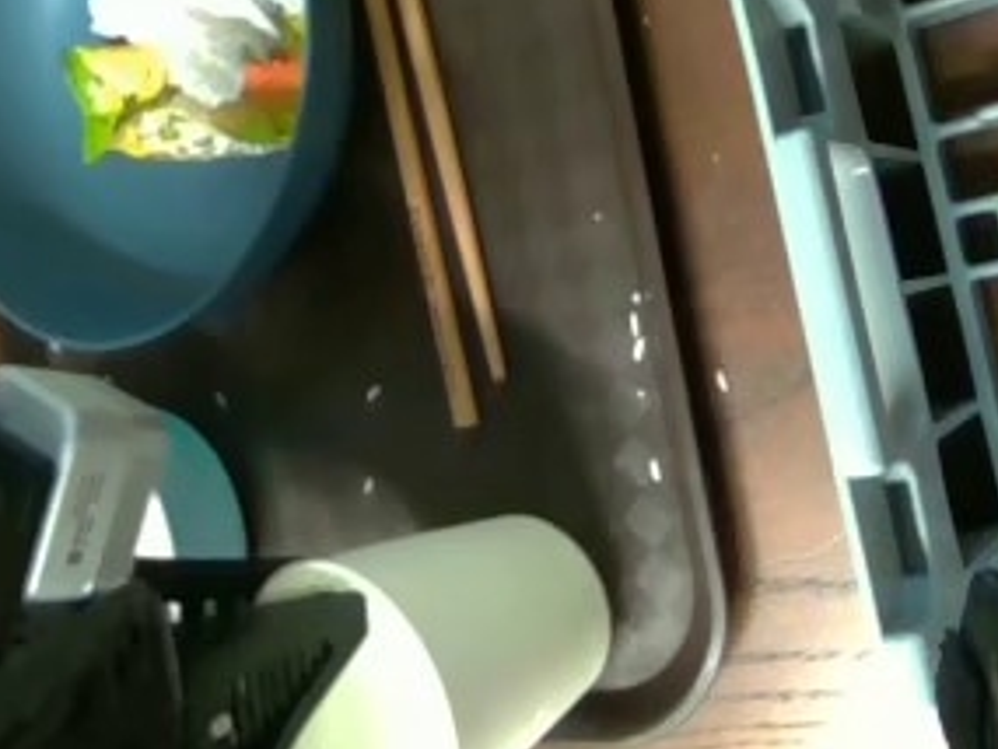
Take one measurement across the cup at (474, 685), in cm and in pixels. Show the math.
Real size ≈ 8.3 cm
Endpoints: (311, 718), (603, 660)
Apparent size = sqrt((603 - 311)^2 + (718 - 660)^2) = 298 px
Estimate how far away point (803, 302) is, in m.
0.213
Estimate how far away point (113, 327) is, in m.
0.401
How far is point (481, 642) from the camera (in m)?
0.281
